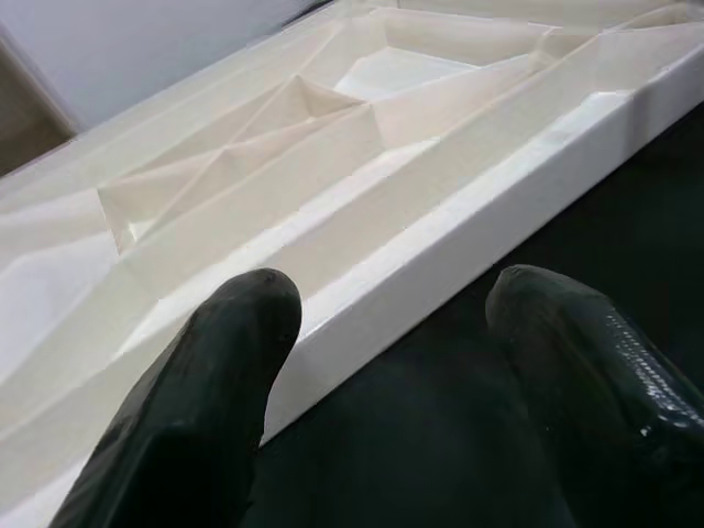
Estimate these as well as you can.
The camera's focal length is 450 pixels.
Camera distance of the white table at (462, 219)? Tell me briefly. Relative to the camera, the white table at (462, 219) sits at a depth of 147 mm.
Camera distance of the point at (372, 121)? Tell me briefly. Relative to the camera, the point at (372, 121) sits at a depth of 225 mm.
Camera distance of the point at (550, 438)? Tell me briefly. Relative to the camera, the point at (550, 438) sits at a depth of 77 mm.
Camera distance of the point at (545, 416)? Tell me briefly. Relative to the camera, the point at (545, 416) sits at a depth of 78 mm.
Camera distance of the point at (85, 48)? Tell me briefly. Relative to the camera, the point at (85, 48) sits at a depth of 440 mm.
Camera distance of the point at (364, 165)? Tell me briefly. Relative to the camera, the point at (364, 165) sits at a depth of 229 mm.
